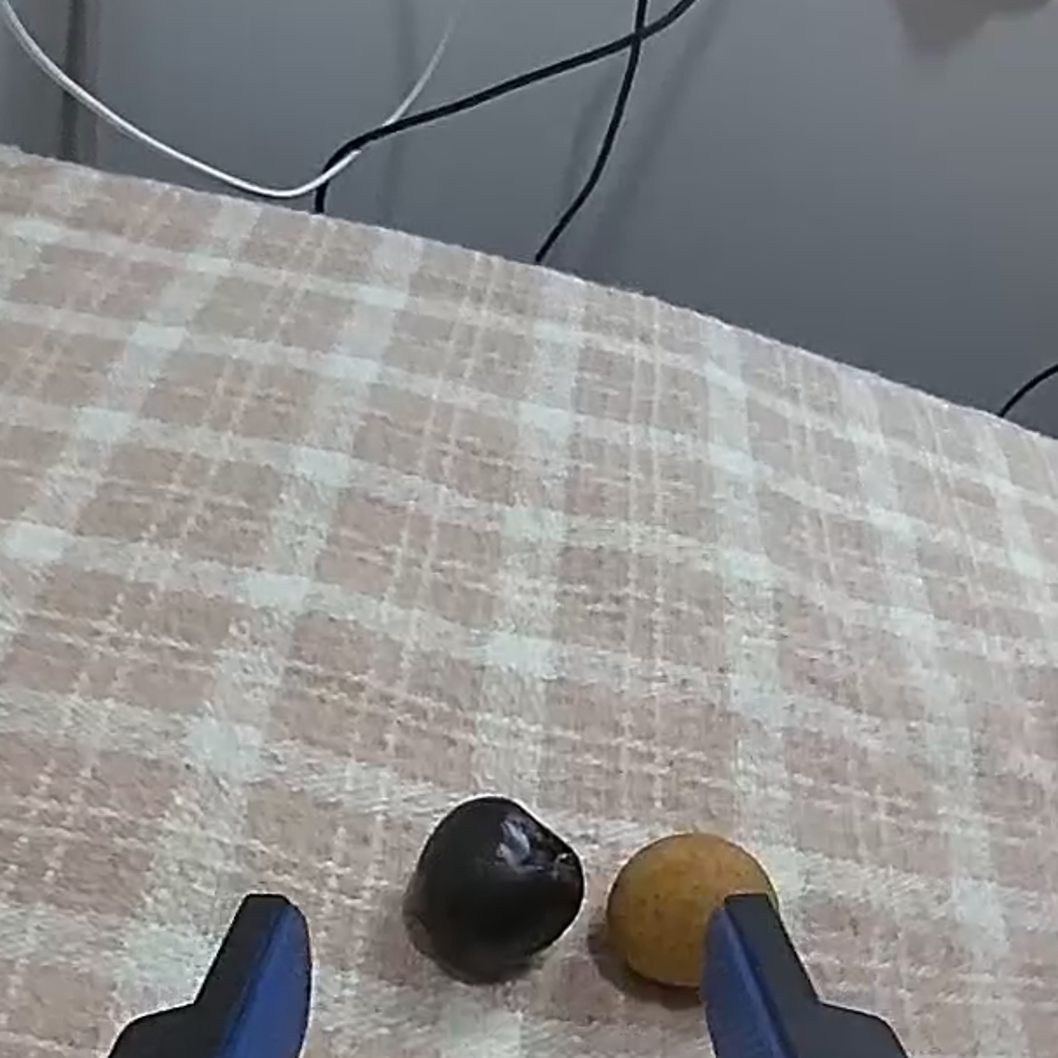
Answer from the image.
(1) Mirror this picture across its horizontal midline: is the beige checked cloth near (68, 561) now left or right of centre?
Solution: Left.
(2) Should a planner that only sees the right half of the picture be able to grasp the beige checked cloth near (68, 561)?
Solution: No.
